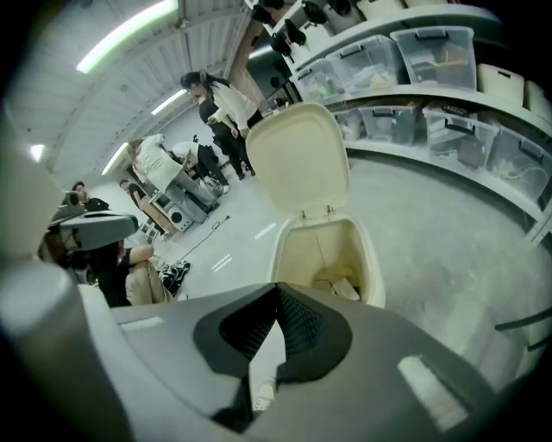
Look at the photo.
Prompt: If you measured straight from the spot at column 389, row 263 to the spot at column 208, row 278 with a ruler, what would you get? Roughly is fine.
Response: 1189 millimetres.

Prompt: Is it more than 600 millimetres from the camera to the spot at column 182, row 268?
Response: Yes.

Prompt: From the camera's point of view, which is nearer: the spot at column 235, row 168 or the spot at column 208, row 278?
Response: The spot at column 208, row 278.

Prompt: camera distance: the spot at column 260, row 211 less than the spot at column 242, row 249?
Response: No.

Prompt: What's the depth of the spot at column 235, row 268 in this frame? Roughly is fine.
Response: 885 millimetres.

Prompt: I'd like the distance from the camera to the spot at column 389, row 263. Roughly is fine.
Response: 476 millimetres.

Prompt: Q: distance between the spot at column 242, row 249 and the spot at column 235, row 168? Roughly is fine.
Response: 1621 millimetres.

